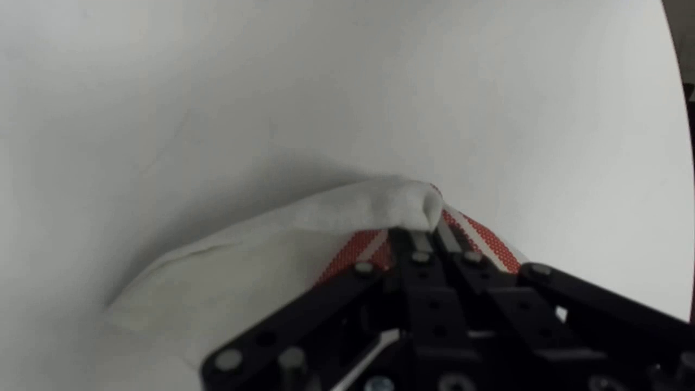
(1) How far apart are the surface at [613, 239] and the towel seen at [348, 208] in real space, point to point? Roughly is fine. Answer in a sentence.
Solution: The distance from the surface at [613, 239] to the towel seen at [348, 208] is 21 cm.
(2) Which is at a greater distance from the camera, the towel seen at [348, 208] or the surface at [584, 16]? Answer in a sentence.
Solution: Ranking the towel seen at [348, 208] and the surface at [584, 16] by depth, the farther comes out as the surface at [584, 16].
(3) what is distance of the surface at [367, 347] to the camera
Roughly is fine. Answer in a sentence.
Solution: Along the camera's viewing axis, the surface at [367, 347] is 12 cm out.
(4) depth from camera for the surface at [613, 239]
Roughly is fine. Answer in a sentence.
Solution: From where the picture was taken, the surface at [613, 239] is about 27 cm away.
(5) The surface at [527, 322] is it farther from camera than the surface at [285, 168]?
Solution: no
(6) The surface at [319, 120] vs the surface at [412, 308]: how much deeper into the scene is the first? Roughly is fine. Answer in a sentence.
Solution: The surface at [319, 120] is more remote from the camera than the surface at [412, 308] by 9 cm.
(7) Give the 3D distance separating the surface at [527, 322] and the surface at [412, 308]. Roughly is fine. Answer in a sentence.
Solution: Measured point to point, the surface at [527, 322] and the surface at [412, 308] are 3 cm apart.
